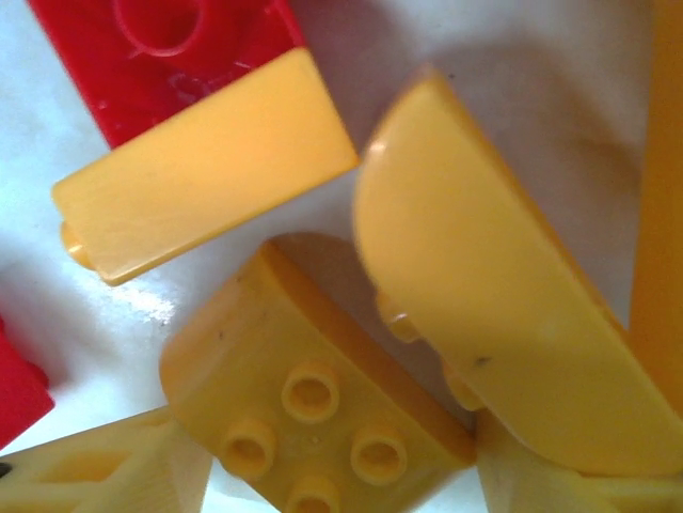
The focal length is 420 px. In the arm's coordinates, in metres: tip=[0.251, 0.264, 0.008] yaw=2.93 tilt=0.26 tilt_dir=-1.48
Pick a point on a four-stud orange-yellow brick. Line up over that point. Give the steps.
Four-stud orange-yellow brick: at (308, 395)
Spot straight below the gripper: (344, 419)
Offset right in the picture ≈ -0.005 m
Offset up in the picture ≈ 0.016 m
Picture right, in the arm's axes = (cos(yaw), sin(yaw)) = (cos(2.93), sin(2.93)) = (-0.978, 0.210)
Picture up, in the arm's axes = (-sin(yaw), cos(yaw)) = (-0.210, -0.978)
Move = offset right × picture right + offset up × picture up = -0.005 × (-0.978, 0.210) + 0.016 × (-0.210, -0.978) = (0.002, -0.017) m
Goal = tip + move = (0.251, 0.264) + (0.002, -0.017) = (0.253, 0.247) m
Distance to move = √(0.002² + (-0.017)²) = 0.017 m
Lined up before moving (within 0.02 m)? 0.017 < 0.02, so yes
